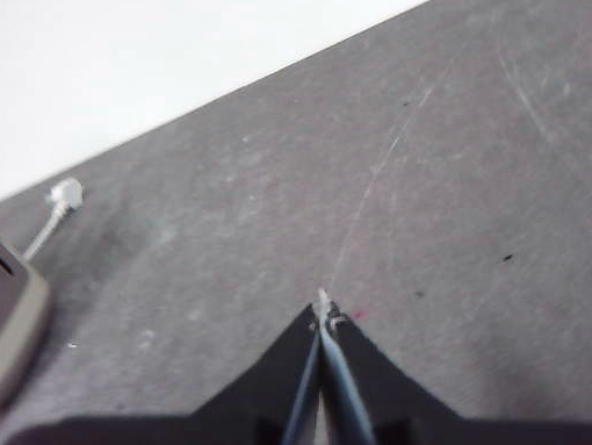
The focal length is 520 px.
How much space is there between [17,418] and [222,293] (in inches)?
6.32

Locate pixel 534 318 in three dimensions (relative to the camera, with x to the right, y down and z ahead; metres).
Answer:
(0.115, 0.047, 0.249)

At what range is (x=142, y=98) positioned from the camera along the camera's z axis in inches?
30.74

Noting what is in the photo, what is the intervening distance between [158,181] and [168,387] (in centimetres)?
32.8

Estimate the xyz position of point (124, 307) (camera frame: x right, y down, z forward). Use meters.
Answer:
(-0.136, 0.067, 0.425)

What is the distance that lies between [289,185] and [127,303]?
0.167m

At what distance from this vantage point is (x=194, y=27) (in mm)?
733

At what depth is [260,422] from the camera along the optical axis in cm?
6.1

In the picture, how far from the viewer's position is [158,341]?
37.0 centimetres

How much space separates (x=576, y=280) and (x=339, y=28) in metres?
0.575

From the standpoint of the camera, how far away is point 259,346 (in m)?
0.320

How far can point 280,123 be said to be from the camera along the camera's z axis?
59.0 cm

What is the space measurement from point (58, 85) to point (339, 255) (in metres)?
0.592

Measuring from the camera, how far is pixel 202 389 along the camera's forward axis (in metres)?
0.314

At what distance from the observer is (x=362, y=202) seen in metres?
0.394

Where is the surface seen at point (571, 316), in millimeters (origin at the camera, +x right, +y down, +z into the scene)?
(129, 44, 241)

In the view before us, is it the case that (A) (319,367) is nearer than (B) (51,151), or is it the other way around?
(A) (319,367)

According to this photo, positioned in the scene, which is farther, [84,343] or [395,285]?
[84,343]

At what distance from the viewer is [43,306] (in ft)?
1.427

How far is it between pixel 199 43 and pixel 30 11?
0.220 metres

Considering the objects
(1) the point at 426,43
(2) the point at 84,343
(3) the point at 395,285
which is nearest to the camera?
(3) the point at 395,285

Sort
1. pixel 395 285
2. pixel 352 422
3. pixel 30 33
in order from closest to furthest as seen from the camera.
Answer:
pixel 352 422 → pixel 395 285 → pixel 30 33

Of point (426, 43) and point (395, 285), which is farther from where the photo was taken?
point (426, 43)
